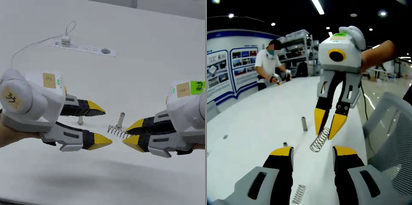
How far does point <271, 59> lie from the point of view of this shot in cm? Answer in a sentence. The depth of point <271, 59> is 128.6 centimetres.
Point <270, 109> nearer to the lens than point <324, 169>? Answer yes or no. No.
Point <239, 121> — depth in cm? Answer in a sentence. Point <239, 121> has a depth from the camera of 42.6 centimetres.
how far apart point <270, 109> and point <328, 72>
Use cm. Answer in a sentence. The distance from point <270, 109> to point <328, 72> is 48.4 centimetres.
Less than 30 centimetres between the lens and point <328, 72>? Answer yes or no. Yes.
Estimate depth: point <261, 141>. Use cm. Answer in a sentence. Point <261, 141> appears at a camera distance of 28.6 centimetres.
distance camera point <235, 79>
Use cm. Answer in a sentence. From where the picture was taken, point <235, 79> is about 159.5 centimetres away.
